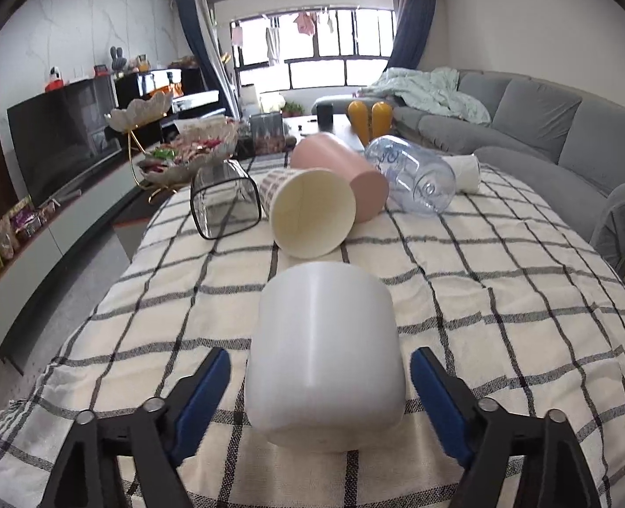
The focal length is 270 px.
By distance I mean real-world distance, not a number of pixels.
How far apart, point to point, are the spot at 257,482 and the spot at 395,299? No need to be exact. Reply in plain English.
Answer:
Around 0.14 m.
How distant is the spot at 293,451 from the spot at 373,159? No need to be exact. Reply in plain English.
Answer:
My estimate is 0.29 m.
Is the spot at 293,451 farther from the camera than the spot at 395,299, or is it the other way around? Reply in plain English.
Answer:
The spot at 395,299 is the more distant one.
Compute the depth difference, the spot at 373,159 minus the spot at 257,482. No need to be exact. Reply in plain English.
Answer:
The spot at 373,159 is farther by 0.20 m.
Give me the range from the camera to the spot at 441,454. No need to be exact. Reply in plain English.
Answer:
I'd say 0.09 m.
